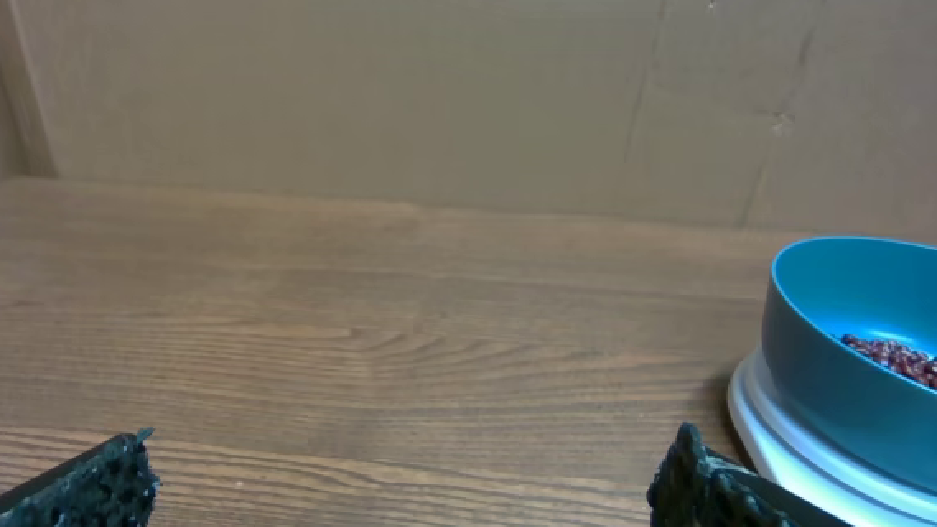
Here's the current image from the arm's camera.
Would you need to slide right to line up with the bright blue bowl located at (853, 284)? Write 1 for yes and 0 for no. -> 1
Would you need to slide right to line up with the white scale located at (862, 496)? Write 1 for yes and 0 for no. -> 1
How far ahead of the fingertips, in the direction they point, is the white scale located at (862, 496) in centimetres? -> 11.5 cm
how far forward must the claw go to be level with the bright blue bowl located at (853, 284)
Answer in centimetres. -> 23.0 cm
